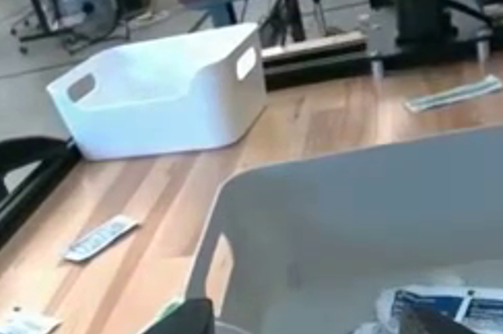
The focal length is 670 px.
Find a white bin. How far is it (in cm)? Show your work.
Pixel: (155, 106)
Opposite edges: (63, 115), (262, 80)
Size in the image = sqrt((262 - 63)^2 + (115 - 80)^2) = 202 px
Physical size ≈ 20.2 cm
Distance from the camera = focal length * physical size / size in the image = 670 * 20.2 / 202 = 67.0 cm
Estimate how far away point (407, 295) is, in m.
0.361
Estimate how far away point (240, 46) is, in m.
0.649
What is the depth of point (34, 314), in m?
0.457
